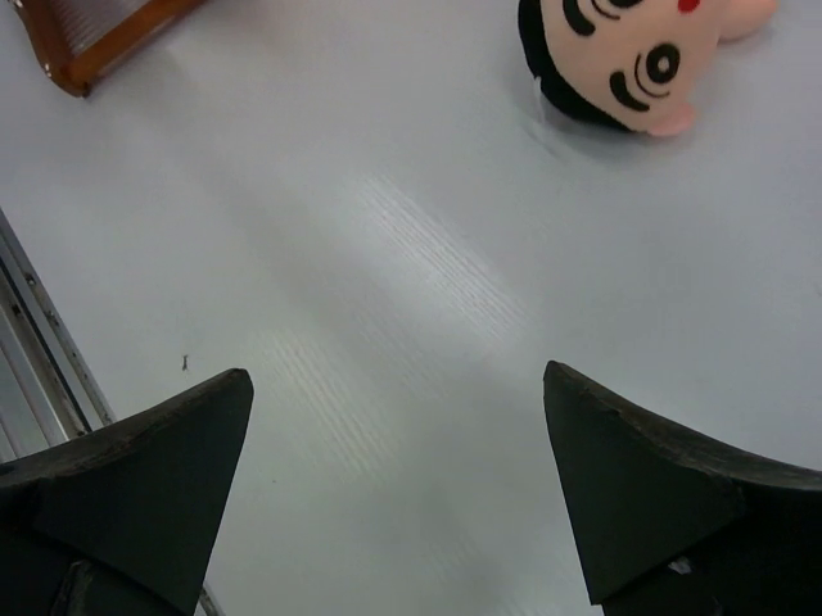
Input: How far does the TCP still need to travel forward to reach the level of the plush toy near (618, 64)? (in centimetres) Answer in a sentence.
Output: Measured along the approach axis, the fingertips are short of the plush toy near (618, 64) by 18.9 cm.
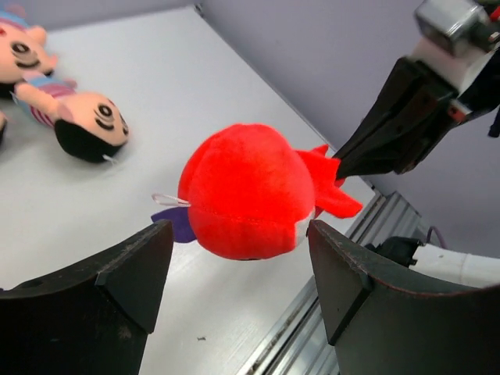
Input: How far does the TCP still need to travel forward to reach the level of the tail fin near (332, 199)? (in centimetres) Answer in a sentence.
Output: Measured along the approach axis, the fingertips are short of the tail fin near (332, 199) by 8.0 cm.
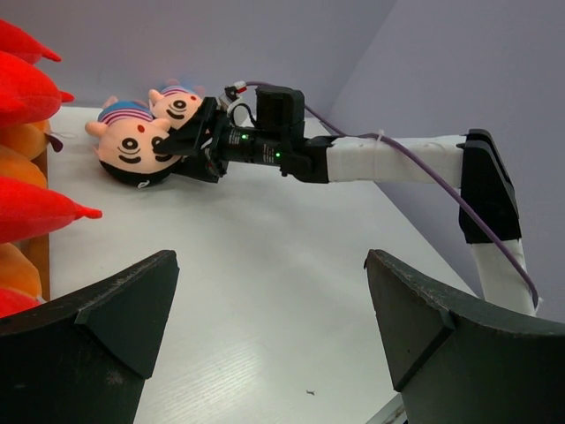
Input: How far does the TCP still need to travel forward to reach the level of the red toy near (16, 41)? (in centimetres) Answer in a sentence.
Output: Measured along the approach axis, the fingertips are short of the red toy near (16, 41) by 31.6 cm.
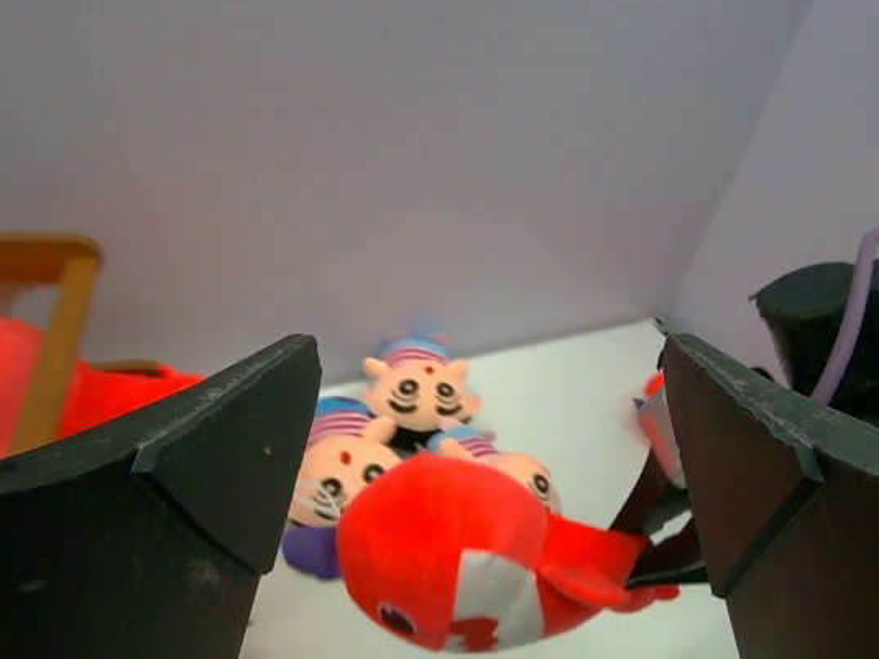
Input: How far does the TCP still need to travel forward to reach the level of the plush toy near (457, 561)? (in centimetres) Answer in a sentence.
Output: Measured along the approach axis, the fingertips are short of the plush toy near (457, 561) by 0.9 cm.
